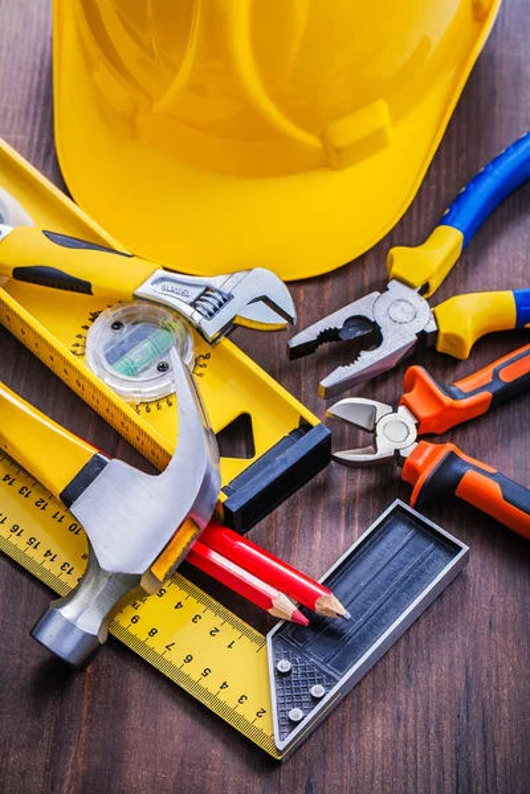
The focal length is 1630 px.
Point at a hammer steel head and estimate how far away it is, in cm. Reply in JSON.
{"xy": [135, 531], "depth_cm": 71.4}
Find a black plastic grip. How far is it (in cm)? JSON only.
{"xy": [80, 244], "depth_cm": 78.5}
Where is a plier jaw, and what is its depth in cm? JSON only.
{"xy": [372, 335], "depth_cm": 79.9}
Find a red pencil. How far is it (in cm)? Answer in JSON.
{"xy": [273, 571], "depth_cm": 72.9}
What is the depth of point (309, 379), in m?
0.80
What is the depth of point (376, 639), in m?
0.73
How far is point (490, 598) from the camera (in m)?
0.75
